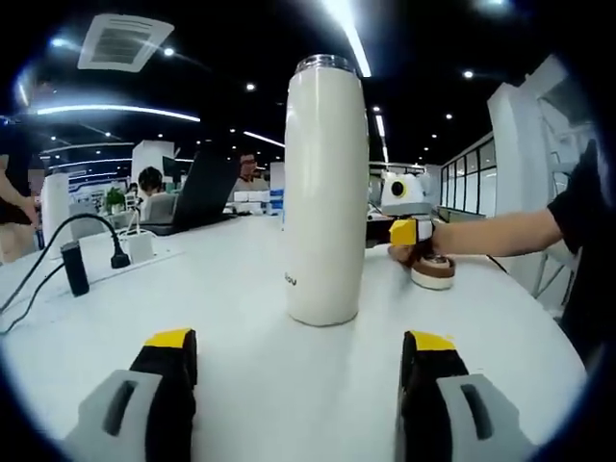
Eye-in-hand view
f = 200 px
The estimated distance from the white counter near (x=241, y=318) to the point at (x=375, y=138) is 19ft.
The vector from the point at (x=465, y=265) to the point at (x=461, y=203) has a length of 19ft.
The z-distance from the camera to the point at (x=461, y=203) is 14ft.
Of the point at (x=155, y=128) and the point at (x=338, y=320), the one in front from the camera's view is the point at (x=338, y=320).
Between the point at (x=169, y=113) and the white counter near (x=241, y=318), the one that comes first in depth is the white counter near (x=241, y=318).
The nearer to the camera, of the point at (x=331, y=404) and the point at (x=465, y=265), is the point at (x=331, y=404).
From where the picture was taken, the point at (x=375, y=138) is about 16ft away.
The 3D distance between the point at (x=155, y=128) and the point at (x=338, y=320) comes to 19ft.
